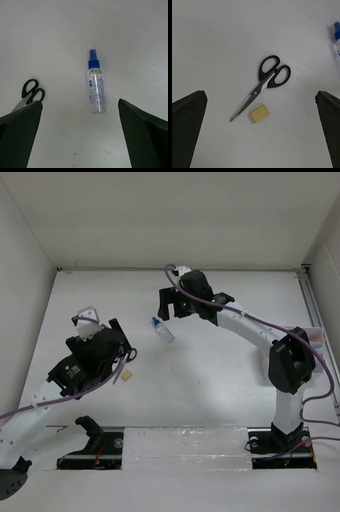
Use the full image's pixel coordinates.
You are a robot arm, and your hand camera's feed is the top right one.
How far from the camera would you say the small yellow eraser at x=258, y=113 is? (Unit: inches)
about 13.8 inches
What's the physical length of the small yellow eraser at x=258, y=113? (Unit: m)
about 0.034 meters
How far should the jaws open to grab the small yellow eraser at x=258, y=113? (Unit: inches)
about 0.9 inches
